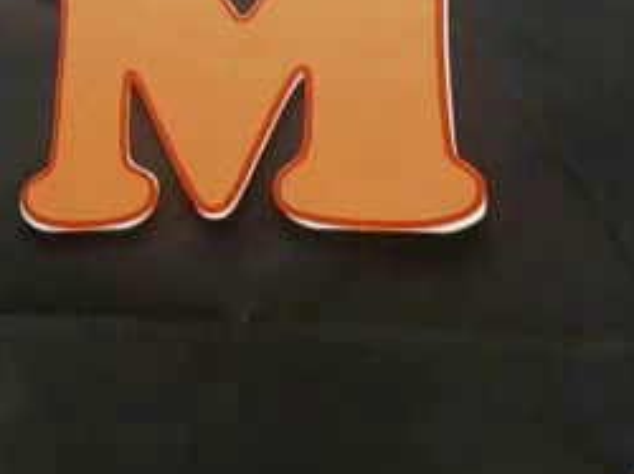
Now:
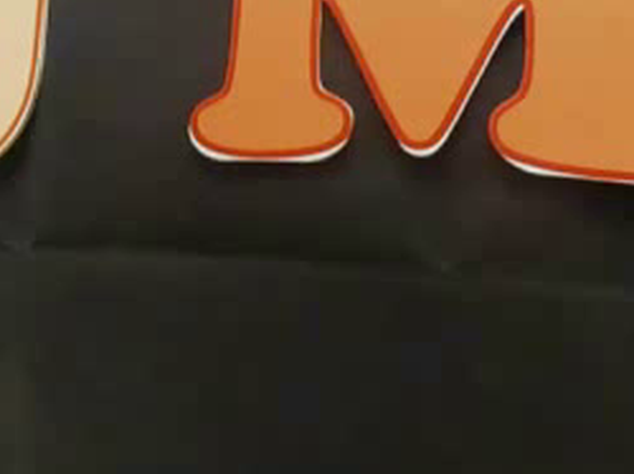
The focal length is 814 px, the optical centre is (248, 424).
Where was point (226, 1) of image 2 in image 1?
[51, 84]
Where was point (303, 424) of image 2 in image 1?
[129, 464]
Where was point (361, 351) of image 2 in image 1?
[174, 395]
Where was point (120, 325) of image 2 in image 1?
out of view
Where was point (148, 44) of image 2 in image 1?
out of view
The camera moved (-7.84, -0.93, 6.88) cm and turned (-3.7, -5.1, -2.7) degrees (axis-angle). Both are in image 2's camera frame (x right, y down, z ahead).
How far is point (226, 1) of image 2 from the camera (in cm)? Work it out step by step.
Match in image 1: (51, 84)
Lens distortion: too large to triangulate
Depth by eye ≈ 55.1 cm
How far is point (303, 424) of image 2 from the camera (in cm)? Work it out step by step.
Match in image 1: (129, 464)
Lens distortion: small
Without the rotation = (129, 464) rotated by (3.7, 5.1, 2.7) degrees = (202, 407)
Shift in x = 202 - 303 = -101 px
Pixels from centre = 202 - 248 = -46 px
Depth = (focal length · move right - pixels from centre · move ahead) / shift = (814 · (-7.84) - (-46) · 6.88) / (-101) = (-6381.76 - (-316.48)) / (-101) = -6065.28 / (-101) = 60.1 cm
